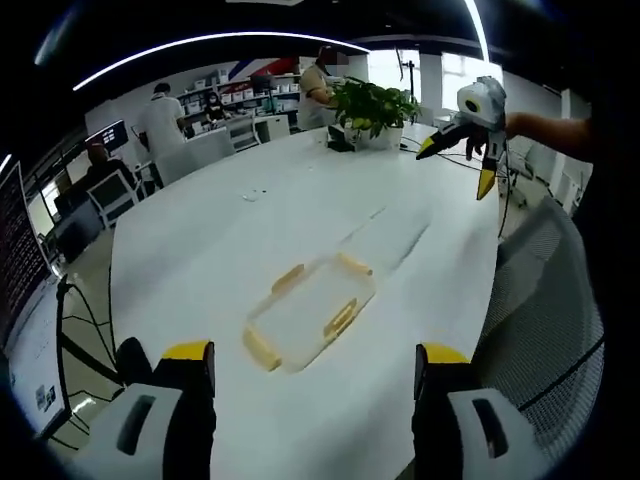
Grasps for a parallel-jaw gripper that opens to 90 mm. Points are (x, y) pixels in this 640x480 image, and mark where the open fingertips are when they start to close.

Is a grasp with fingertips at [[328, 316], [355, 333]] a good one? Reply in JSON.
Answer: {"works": true}

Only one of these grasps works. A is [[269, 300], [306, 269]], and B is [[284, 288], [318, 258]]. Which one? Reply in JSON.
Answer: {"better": "A", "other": "finger_hits_object"}

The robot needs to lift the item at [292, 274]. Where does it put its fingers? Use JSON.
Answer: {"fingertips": [[269, 299], [309, 271]]}

